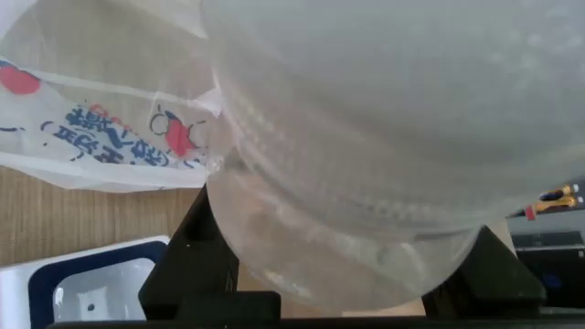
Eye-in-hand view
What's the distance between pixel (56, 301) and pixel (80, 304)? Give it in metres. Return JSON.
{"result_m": 0.015}

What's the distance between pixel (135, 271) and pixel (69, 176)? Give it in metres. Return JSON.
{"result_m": 0.082}

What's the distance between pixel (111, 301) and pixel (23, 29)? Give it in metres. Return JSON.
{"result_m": 0.273}

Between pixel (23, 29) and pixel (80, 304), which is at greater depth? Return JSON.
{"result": "pixel (23, 29)"}

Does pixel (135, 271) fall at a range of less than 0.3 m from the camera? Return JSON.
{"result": true}

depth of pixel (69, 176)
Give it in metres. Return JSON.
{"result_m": 0.203}

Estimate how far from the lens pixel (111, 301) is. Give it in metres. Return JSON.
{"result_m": 0.201}

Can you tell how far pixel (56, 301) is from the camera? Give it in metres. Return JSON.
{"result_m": 0.189}

